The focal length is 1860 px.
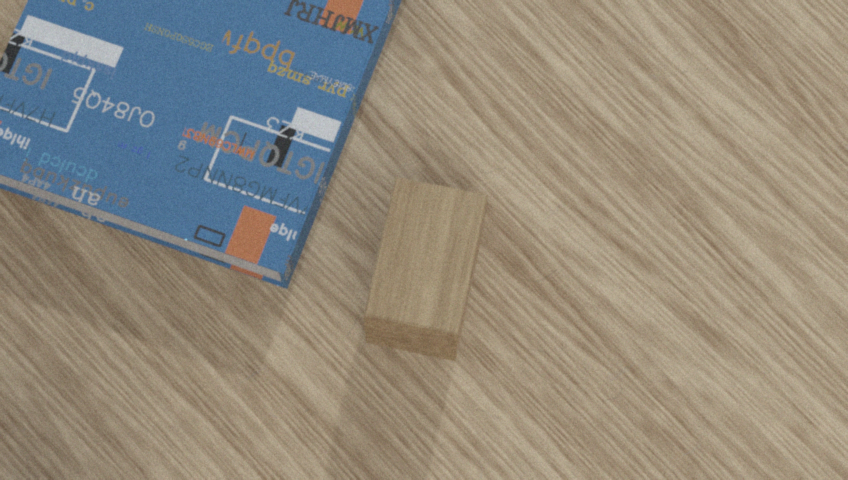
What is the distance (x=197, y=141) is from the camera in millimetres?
788

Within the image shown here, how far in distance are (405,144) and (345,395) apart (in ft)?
0.377

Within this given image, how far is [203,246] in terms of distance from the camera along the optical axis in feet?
2.574

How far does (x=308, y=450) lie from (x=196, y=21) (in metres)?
0.192

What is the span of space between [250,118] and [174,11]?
2.37 inches

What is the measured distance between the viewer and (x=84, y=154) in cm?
78.6

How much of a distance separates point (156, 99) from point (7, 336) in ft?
0.390

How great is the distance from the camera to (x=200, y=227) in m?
0.777

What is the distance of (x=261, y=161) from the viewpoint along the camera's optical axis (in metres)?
0.785

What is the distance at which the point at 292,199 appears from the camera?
2.561 feet

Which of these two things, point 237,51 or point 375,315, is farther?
point 237,51

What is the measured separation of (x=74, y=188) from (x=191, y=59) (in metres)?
0.075

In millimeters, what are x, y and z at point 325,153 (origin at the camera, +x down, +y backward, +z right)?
(-37, -787, -42)

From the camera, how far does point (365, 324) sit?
0.757 meters

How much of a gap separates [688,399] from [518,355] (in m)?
0.074

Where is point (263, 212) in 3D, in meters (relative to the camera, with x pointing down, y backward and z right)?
(-0.012, -0.779, -0.067)

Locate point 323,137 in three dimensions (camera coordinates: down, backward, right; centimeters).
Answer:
(-4.4, -78.9, -4.3)

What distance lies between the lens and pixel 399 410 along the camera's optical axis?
0.779 m

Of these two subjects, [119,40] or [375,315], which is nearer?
[375,315]

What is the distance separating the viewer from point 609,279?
79.6cm

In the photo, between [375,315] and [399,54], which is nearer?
[375,315]
